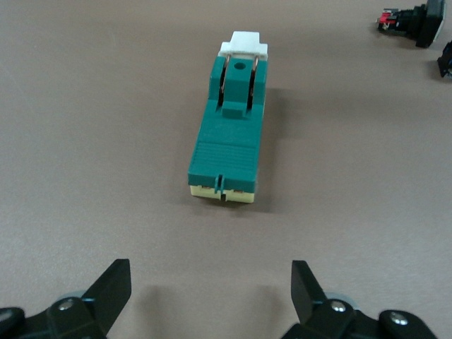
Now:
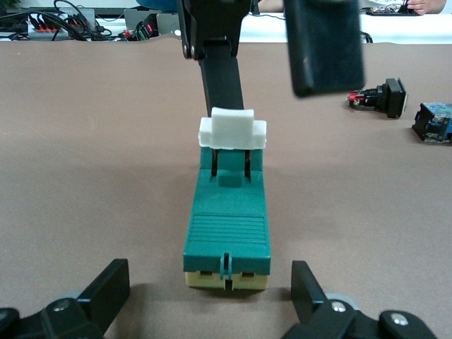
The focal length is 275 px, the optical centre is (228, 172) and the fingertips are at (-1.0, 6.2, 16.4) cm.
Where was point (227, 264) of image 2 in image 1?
[220, 183]
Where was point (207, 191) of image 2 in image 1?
[212, 120]
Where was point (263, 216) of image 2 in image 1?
[255, 146]
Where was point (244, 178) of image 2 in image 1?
[245, 110]
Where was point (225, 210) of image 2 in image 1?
[224, 139]
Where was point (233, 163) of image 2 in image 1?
[237, 96]
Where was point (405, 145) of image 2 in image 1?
[422, 81]
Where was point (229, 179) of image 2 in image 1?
[232, 110]
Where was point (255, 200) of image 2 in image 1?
[251, 132]
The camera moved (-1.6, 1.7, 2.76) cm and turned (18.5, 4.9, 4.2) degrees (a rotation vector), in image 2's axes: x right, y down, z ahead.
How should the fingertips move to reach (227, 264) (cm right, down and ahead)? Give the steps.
In image 1: (220, 183)
Lens distortion: small
Corrected for the turn = (220, 183) rotated by (-18.5, -4.9, -4.2) degrees = (199, 278)
Shift in x = 199 − 227 = -28 px
Pixels from centre = 199 − 228 = -29 px
Depth = (focal length × move right − pixels from centre × move ahead) ÷ shift = (275 × (-1.6) − (-29) × 2.76) ÷ (-28) = (-440 − (-80.04)) ÷ (-28) = -359.96 ÷ (-28) = 12.9 cm
Right of the camera = (x − centre x) × depth ÷ focal length = (227 − 228) × 12.9 ÷ 275 = 0.0 cm
Down from the camera = (y − centre y) × depth ÷ focal length = (264 − 172) × 12.9 ÷ 275 = 4.3 cm
Offset = (right, down, depth) − fingertips = (0.0, 4.3, 12.9) − (-1.0, 6.2, 16.4) = (1.0, -1.9, -3.5) cm
Between the fingers? no
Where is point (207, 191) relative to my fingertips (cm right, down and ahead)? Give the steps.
In image 1: (212, 120)
Lens distortion: small
Corrected for the turn = (212, 120) rotated by (-18.5, -4.9, -4.2) degrees = (188, 212)
Shift in y = 212 − 191 = 21 px
Pixels from centre = 212 − 172 = 40 px
Depth = (focal length × move down − pixels from centre × move ahead) ÷ shift = (275 × 1.7 − 40 × 2.76) ÷ 21 = (467.5 − 110.4) ÷ 21 = 357.1 ÷ 21 = 17.0 cm
Right of the camera = (x − centre x) × depth ÷ focal length = (207 − 228) × 17.0 ÷ 275 = -1.3 cm
Down from the camera = (y − centre y) × depth ÷ focal length = (191 − 172) × 17.0 ÷ 275 = 1.2 cm
Offset = (right, down, depth) − fingertips = (-1.3, 1.2, 17.0) − (-1.0, 6.2, 16.4) = (-0.3, -5.0, 0.6) cm
Between the fingers? no
